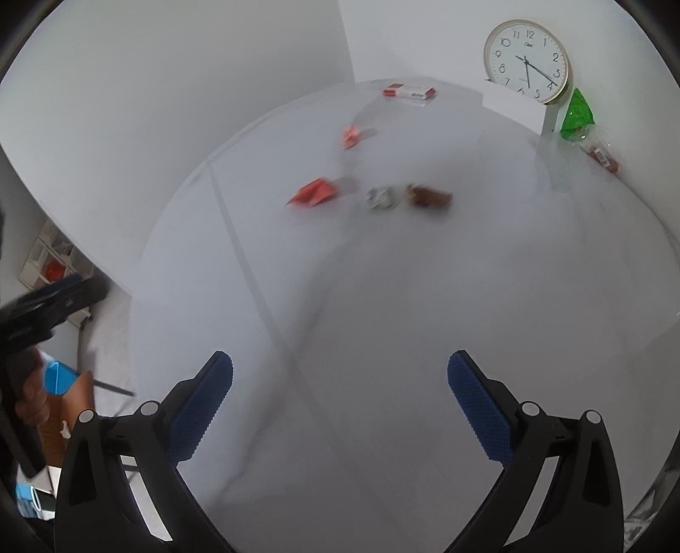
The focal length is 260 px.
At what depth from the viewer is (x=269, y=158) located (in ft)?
1.670

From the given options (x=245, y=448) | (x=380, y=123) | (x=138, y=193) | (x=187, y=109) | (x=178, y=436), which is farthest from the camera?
(x=138, y=193)

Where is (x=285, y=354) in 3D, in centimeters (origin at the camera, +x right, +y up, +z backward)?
(-5.5, -7.9, -26.6)

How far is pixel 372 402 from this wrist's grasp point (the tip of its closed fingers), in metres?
0.126

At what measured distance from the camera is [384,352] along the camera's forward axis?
0.248 metres

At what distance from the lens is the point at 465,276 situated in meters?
0.275

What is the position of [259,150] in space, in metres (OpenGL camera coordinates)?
(-0.183, 0.301, -0.544)

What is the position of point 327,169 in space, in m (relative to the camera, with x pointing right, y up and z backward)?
(-0.018, 0.195, -0.438)

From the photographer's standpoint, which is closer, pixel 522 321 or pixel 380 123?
pixel 522 321

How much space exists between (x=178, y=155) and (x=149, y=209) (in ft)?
0.986

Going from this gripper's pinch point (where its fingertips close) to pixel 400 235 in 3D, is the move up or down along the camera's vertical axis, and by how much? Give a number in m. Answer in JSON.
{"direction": "up", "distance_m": 0.092}

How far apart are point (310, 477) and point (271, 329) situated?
0.165m

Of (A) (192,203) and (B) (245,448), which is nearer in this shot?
(B) (245,448)

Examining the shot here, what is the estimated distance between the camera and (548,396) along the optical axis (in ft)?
0.594

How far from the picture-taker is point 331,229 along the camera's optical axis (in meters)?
0.351

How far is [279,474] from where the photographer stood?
0.196 meters

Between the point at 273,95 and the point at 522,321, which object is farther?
the point at 273,95

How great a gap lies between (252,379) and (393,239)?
0.768 ft

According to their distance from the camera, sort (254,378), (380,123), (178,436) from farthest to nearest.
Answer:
(380,123)
(254,378)
(178,436)

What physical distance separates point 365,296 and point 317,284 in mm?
59

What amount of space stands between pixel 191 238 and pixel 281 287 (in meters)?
0.232

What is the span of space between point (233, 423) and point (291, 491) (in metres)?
0.095

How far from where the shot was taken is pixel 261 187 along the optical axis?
0.449 meters

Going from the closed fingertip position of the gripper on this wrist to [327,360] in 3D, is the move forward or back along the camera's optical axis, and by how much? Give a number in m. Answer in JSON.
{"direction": "forward", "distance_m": 0.125}

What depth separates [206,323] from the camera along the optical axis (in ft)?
1.007

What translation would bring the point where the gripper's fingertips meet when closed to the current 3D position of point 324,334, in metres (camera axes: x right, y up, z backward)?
(-0.015, -0.021, -0.141)

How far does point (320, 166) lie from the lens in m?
0.449
